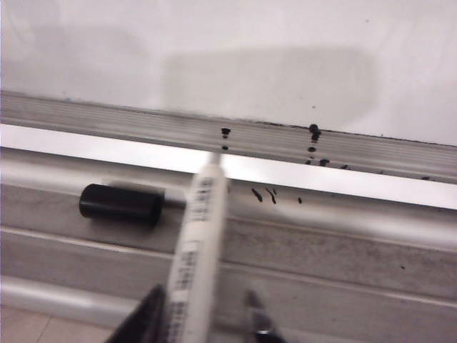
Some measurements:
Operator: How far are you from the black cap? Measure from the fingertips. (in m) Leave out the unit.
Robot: 0.068
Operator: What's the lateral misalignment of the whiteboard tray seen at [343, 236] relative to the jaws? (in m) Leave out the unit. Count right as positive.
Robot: 0.057
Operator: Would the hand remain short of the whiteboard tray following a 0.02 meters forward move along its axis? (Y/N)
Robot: Y
